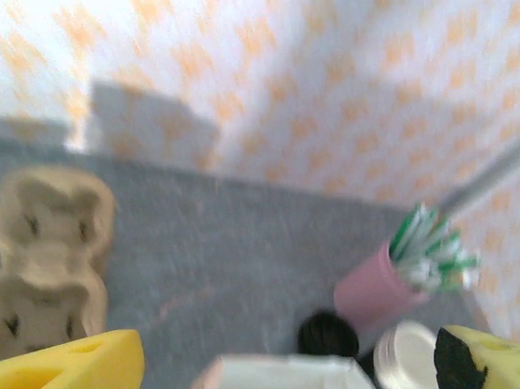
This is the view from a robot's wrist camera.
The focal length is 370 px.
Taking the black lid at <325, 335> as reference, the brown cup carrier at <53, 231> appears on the left side in the photo.
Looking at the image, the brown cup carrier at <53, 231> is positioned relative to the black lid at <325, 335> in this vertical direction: up.
